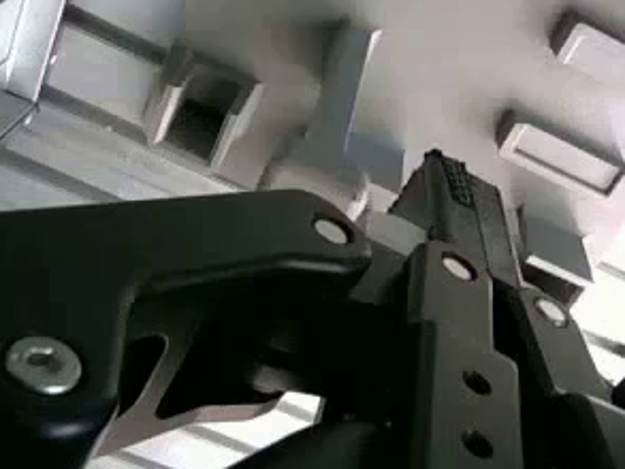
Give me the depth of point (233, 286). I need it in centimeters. The depth of point (233, 286) is 10.3 centimeters.
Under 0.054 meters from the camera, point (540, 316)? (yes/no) no
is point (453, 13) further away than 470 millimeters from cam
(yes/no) no
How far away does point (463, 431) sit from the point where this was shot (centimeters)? The depth of point (463, 431) is 8.6 centimeters.
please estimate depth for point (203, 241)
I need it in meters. Point (203, 241) is at a depth of 0.104 meters.
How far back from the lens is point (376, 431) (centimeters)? Seen from the camera, point (376, 431) lies at a depth of 9.2 centimeters.
